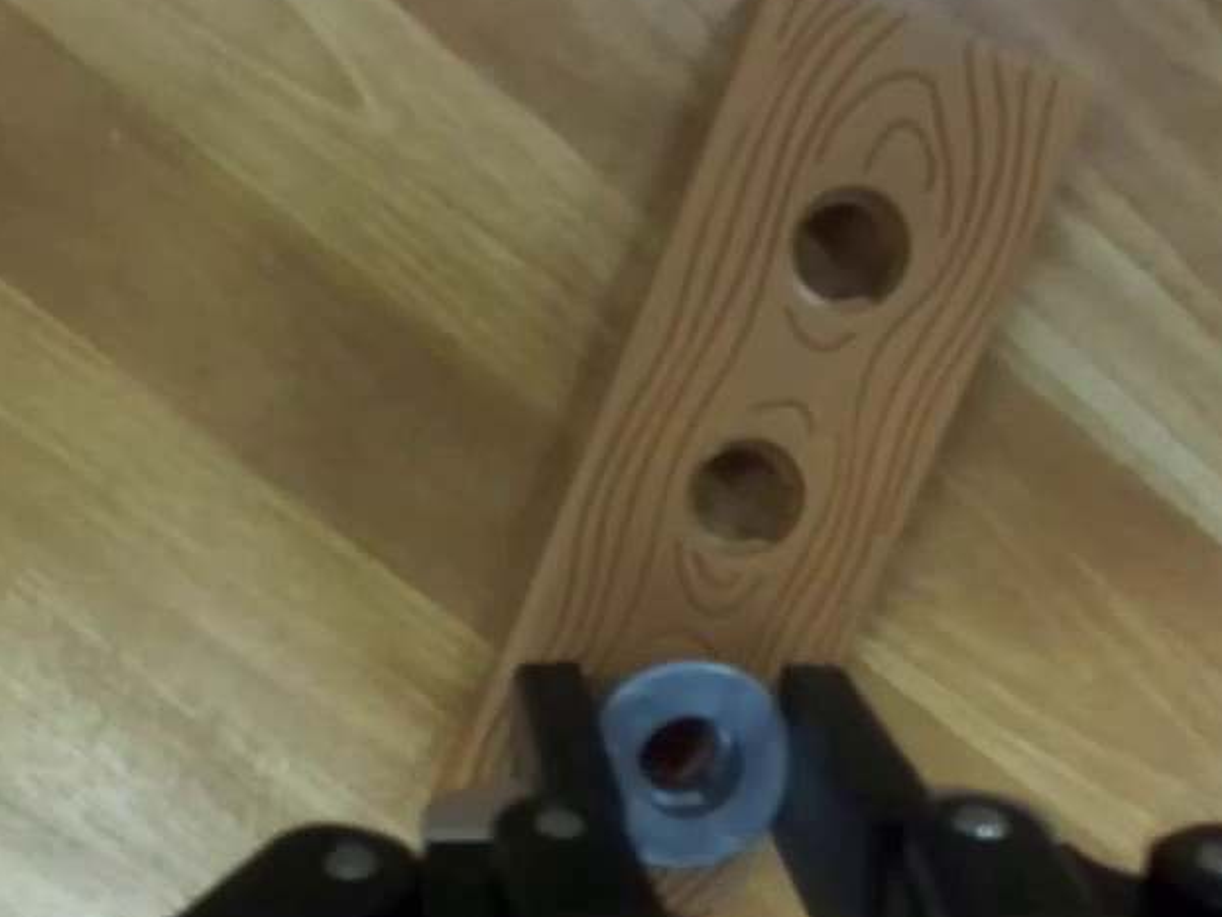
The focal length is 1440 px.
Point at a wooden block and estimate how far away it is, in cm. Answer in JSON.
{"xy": [799, 376], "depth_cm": 17.2}
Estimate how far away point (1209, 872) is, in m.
0.118
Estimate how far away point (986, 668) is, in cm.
18.7
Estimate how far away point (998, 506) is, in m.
0.182
